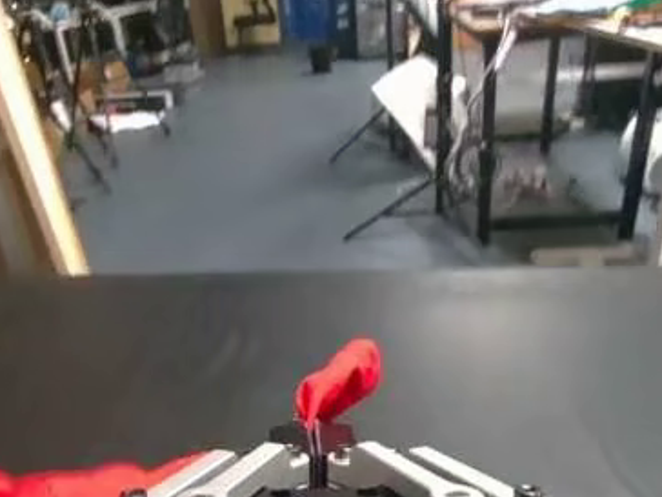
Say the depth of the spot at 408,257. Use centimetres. 221.5 centimetres
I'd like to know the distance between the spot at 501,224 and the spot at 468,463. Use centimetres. 211.1 centimetres
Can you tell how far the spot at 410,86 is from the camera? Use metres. 3.117 metres
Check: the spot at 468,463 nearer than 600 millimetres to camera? Yes
